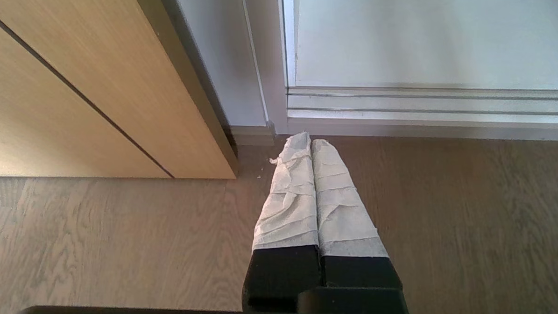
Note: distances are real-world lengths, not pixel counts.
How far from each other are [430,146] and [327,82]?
305 millimetres

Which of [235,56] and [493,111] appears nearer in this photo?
[235,56]

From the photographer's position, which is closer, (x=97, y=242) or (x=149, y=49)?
(x=149, y=49)

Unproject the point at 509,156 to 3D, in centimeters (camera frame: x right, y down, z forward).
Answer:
(56.8, -0.2, 74.0)

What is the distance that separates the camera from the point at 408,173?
0.74m

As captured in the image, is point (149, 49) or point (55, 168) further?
point (55, 168)

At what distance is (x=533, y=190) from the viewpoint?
70.3 centimetres

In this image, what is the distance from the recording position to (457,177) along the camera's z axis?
28.54 inches

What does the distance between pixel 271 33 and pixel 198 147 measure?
23.5cm

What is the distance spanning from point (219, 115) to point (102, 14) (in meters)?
0.40

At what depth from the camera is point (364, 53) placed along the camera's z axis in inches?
31.44

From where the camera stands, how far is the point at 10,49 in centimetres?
33.1

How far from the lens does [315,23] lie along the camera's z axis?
849 mm

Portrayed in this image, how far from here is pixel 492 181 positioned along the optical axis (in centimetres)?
71.7

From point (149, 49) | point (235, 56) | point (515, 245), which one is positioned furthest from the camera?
point (515, 245)

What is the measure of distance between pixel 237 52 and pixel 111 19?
230 millimetres

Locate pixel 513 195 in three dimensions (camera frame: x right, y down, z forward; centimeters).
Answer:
(54.7, 9.0, 70.0)

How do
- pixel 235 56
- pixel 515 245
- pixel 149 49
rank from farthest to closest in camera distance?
pixel 515 245 → pixel 235 56 → pixel 149 49

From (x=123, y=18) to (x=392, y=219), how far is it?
637mm

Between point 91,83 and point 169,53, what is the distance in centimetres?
12.6

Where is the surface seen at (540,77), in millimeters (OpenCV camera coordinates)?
(642, -196, 739)

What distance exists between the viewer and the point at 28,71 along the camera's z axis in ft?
1.20

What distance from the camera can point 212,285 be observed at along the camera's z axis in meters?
0.64
